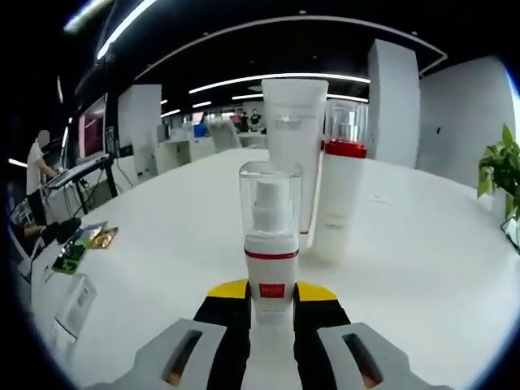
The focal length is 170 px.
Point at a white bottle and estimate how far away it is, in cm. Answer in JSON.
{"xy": [270, 184], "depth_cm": 7.4}
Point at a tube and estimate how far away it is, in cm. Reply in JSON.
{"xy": [295, 101], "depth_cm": 12.8}
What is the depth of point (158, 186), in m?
0.430
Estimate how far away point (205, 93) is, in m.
4.352
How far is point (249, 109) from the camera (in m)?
4.887
